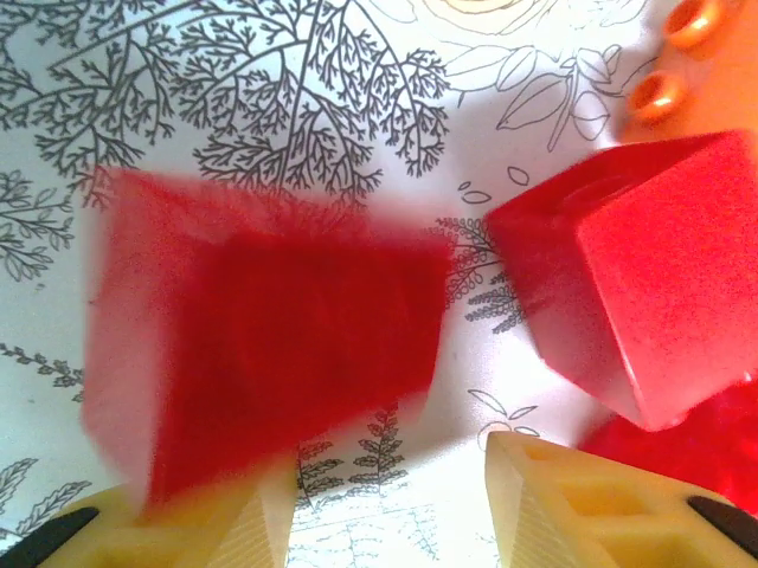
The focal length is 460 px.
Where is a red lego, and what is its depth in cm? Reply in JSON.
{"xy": [630, 253], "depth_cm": 6.9}
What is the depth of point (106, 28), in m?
0.07
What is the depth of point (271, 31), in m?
0.08
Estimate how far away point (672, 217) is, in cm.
6.9
